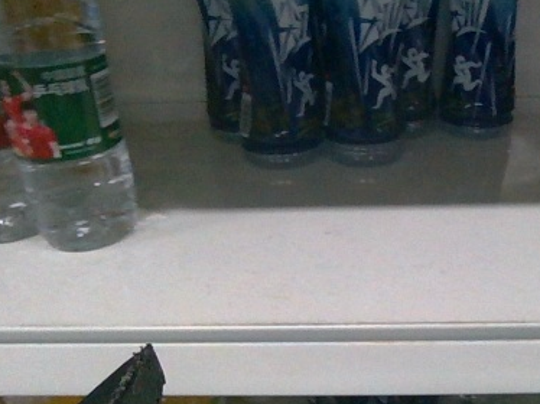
Query: ok so the spot at pixel (179, 225) and the shelf at (331, 276), which one is further away from the camera in this shot
1. the spot at pixel (179, 225) 2. the shelf at (331, 276)
Result: 1
Query: What's the range from the camera to the spot at pixel (237, 132)?
1. 1132 millimeters 2. 1649 millimeters 3. 533 millimeters 4. 777 millimeters
Result: 3
Query: Give an estimate of the distance between the shelf at (331, 276) and the spot at pixel (426, 341).
1. 72 millimeters 2. 44 millimeters
Result: 1
Query: What depth does the camera see the spot at pixel (247, 342) at?
1. 467 millimeters 2. 303 millimeters 3. 197 millimeters 4. 719 millimeters
Result: 2
Query: Estimate the distance between the camera and the spot at pixel (62, 309).
1. 331 millimeters 2. 526 millimeters 3. 836 millimeters
Result: 1
Query: Given the spot at pixel (501, 121) and the spot at pixel (426, 341), return the one farther from the camera.
1. the spot at pixel (501, 121) 2. the spot at pixel (426, 341)
Result: 1
